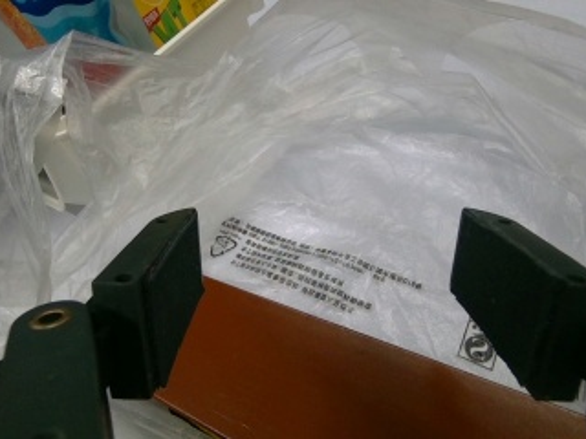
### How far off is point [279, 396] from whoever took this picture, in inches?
5.0 inches.

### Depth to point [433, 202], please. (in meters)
0.225 meters.

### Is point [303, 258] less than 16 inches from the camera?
Yes.

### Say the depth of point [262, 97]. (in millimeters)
233 millimeters.

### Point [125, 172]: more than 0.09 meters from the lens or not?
Yes.

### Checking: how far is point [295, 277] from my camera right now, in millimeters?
214 millimeters.

